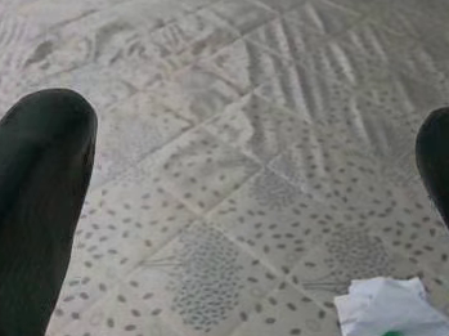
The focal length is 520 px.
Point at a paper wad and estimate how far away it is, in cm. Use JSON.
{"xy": [393, 313], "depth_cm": 43.5}
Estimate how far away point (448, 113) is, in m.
0.098
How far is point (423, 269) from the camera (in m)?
0.505
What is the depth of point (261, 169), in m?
0.592
